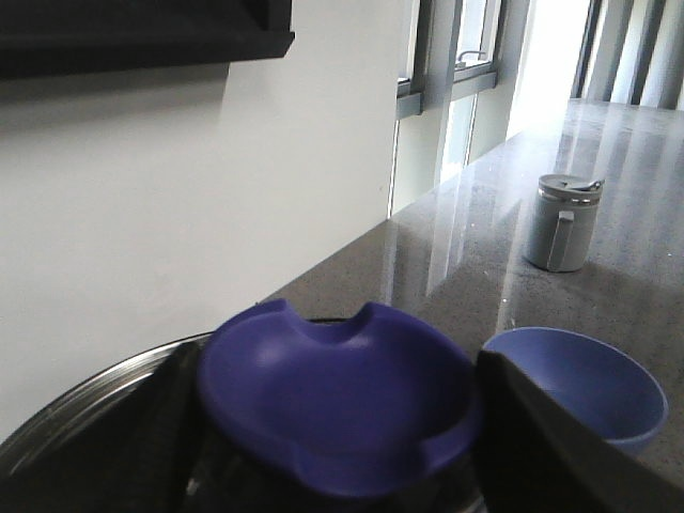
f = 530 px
### The spot at pixel (337, 302): more than 130 cm from the lens or not?
No.

### Give me the depth of the spot at pixel (447, 273). Measure in cm.
The spot at pixel (447, 273) sits about 73.4 cm away.

### Which of the spot at pixel (104, 455) and the spot at pixel (133, 115) is the camera farther from?
the spot at pixel (133, 115)

### Let me know the depth of the spot at pixel (650, 72). Measure in cm.
Its depth is about 204.7 cm.

### Work out whether the spot at pixel (663, 298) or the spot at pixel (591, 432) is the more distant one.
The spot at pixel (663, 298) is further away.

